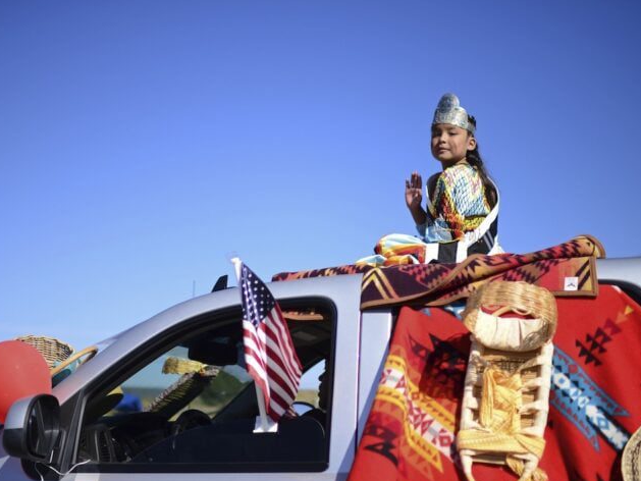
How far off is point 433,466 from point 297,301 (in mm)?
793

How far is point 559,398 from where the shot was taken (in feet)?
8.16

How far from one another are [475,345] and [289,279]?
809mm

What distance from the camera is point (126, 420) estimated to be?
3221mm

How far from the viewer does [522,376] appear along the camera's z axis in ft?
8.24

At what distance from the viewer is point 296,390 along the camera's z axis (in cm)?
290

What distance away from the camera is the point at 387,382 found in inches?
98.4

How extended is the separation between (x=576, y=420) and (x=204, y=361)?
150 centimetres

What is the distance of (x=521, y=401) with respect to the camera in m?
2.48

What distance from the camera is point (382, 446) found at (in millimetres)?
2362

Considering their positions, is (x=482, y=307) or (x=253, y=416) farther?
(x=253, y=416)

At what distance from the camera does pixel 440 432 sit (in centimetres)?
252

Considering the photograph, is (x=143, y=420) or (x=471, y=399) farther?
(x=143, y=420)

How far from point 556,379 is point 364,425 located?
25.3 inches

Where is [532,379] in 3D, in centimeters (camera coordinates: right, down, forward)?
(68, 45, 249)

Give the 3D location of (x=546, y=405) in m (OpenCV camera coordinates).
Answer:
(0.71, 0.52, 2.43)

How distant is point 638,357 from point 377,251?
1269 mm

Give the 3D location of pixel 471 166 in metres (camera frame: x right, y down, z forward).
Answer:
(0.77, -0.38, 3.96)

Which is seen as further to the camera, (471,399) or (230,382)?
(230,382)

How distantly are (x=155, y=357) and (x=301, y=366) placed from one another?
578mm

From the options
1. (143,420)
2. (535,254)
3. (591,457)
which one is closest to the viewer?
(591,457)

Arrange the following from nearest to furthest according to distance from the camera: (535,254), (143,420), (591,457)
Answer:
(591,457) < (535,254) < (143,420)

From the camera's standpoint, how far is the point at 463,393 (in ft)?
8.38
